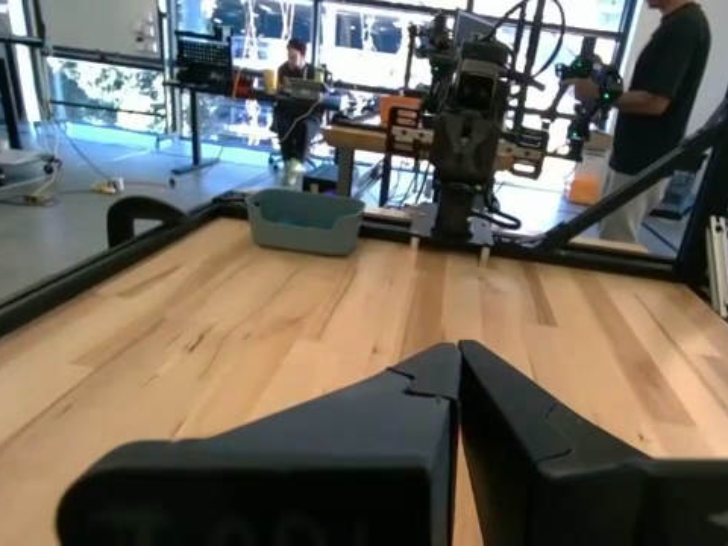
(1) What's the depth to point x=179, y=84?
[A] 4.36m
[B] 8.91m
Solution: A
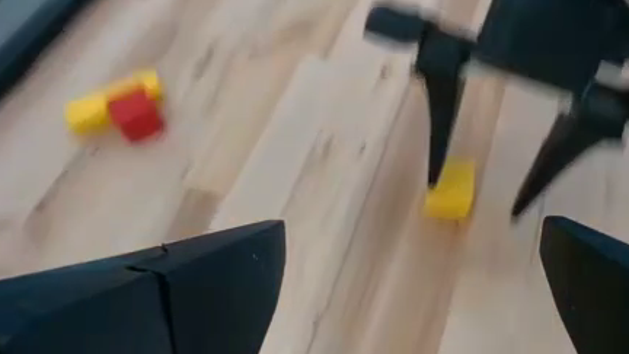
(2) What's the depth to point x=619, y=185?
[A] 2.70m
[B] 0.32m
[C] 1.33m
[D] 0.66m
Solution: B
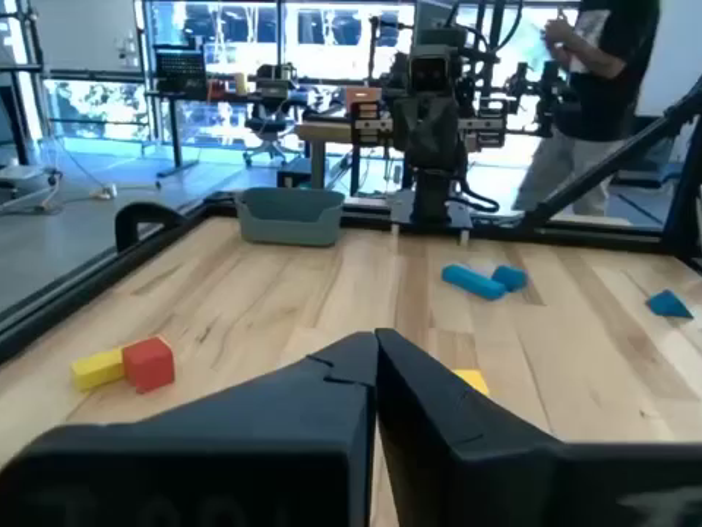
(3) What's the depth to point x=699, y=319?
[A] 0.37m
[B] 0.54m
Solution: B
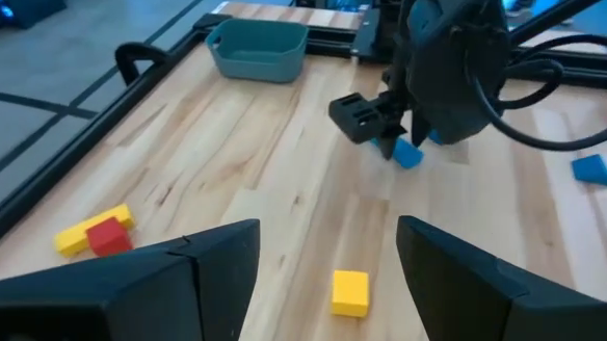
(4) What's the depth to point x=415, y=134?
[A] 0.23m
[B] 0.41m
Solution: B
